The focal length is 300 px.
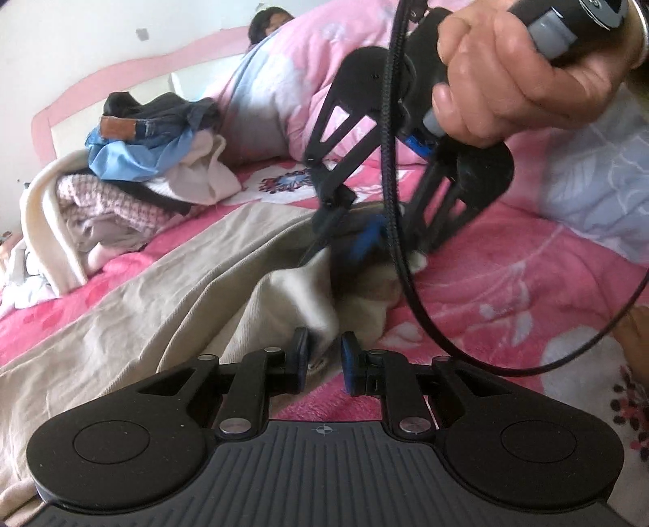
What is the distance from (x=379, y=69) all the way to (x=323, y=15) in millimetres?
478

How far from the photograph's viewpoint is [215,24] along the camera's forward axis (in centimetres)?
108.5

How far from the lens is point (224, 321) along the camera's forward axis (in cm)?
16.8

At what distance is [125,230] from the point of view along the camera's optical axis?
0.409m

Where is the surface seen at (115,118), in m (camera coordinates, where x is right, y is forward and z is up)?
(-0.336, 0.361, 0.238)

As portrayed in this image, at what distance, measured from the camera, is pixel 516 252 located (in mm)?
224

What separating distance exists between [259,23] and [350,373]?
1.486m

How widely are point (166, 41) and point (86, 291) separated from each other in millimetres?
1387

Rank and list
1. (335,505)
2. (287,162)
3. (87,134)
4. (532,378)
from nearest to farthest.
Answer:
(335,505)
(532,378)
(287,162)
(87,134)

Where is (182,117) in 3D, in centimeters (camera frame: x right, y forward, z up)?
(-23.5, 42.2, 24.6)

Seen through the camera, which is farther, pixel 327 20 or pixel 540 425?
pixel 327 20

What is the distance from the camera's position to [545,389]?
0.136 meters

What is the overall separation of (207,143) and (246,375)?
516 mm

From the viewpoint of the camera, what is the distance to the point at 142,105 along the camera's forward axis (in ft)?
1.389

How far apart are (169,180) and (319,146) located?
33.2 cm

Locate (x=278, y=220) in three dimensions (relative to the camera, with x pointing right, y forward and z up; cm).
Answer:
(-5.0, 32.6, 4.9)

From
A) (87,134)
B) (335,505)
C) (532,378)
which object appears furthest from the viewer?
(87,134)

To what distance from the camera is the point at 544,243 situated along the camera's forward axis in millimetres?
230

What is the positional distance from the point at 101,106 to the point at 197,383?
155.1 centimetres

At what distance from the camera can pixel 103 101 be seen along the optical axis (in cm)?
97.1

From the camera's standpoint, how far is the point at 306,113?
0.529 m

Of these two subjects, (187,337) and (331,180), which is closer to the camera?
(187,337)

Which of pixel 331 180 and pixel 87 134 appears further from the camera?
pixel 87 134
